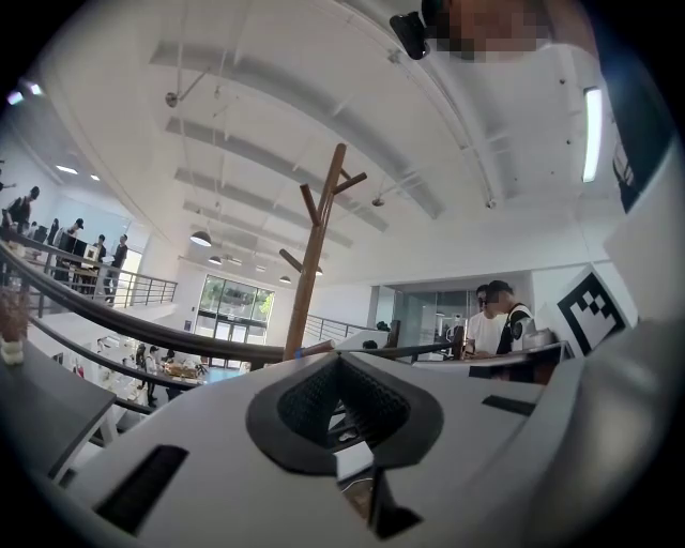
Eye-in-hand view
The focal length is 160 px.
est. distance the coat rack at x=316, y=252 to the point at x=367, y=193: 3.45 m
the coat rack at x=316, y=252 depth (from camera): 0.34 m
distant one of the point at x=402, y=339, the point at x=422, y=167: the point at x=402, y=339
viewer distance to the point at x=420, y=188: 2.74 m
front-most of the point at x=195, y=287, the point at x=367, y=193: the point at x=367, y=193
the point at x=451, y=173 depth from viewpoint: 2.16 m
